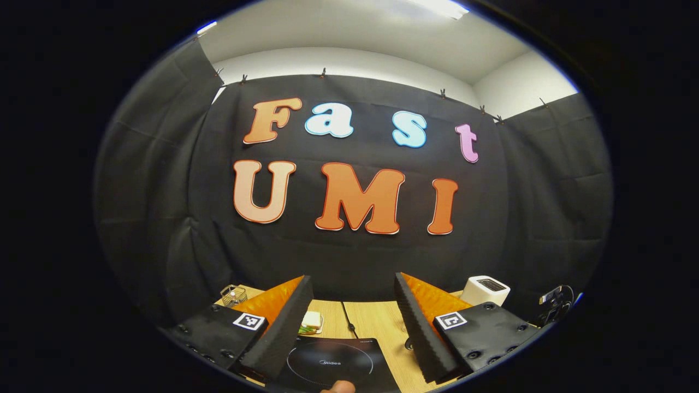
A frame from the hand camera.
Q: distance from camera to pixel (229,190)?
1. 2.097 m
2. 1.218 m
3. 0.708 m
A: 3
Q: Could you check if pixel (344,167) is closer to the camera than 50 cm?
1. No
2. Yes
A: 1
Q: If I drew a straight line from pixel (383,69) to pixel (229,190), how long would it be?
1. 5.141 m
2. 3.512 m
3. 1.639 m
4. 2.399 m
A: 3
